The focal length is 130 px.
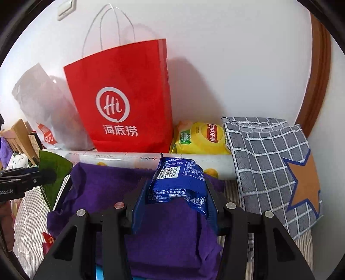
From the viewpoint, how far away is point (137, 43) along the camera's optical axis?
0.151m

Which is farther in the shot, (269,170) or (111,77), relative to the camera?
(269,170)

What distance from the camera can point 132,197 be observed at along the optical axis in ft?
0.262

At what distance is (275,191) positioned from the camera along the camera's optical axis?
0.678 ft

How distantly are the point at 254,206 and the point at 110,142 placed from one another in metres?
0.354

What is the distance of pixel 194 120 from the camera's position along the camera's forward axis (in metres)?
0.384

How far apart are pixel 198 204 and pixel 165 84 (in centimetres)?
20.3

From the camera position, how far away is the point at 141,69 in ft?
0.603

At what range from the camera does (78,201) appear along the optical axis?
0.769 ft

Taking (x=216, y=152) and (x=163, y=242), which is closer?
(x=163, y=242)

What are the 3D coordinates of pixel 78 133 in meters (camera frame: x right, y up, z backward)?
(-0.286, 0.039, -0.316)

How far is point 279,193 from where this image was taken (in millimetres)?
204

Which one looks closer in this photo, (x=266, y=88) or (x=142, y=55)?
(x=142, y=55)

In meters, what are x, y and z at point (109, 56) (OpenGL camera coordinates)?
(-0.113, 0.154, -0.168)

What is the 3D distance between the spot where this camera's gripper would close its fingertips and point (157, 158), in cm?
14.9

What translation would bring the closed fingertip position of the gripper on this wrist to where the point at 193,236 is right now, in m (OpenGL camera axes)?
(0.029, -0.118, -0.061)

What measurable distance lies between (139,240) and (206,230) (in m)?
0.119

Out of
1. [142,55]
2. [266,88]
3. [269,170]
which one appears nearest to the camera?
[142,55]

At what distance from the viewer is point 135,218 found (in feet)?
0.218

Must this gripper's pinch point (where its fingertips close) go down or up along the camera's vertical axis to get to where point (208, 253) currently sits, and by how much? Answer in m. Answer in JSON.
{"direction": "down", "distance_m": 0.124}

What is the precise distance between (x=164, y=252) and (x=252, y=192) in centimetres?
18.2

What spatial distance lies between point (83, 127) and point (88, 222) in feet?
1.199

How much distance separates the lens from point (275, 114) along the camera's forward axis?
1.102 ft

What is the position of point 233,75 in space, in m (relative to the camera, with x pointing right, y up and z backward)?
(0.152, 0.184, -0.287)

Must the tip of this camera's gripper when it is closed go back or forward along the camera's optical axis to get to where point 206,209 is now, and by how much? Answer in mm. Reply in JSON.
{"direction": "back", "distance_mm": 43}

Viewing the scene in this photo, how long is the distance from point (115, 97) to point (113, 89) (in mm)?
19

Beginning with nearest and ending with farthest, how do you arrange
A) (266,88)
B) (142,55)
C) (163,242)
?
(142,55), (163,242), (266,88)
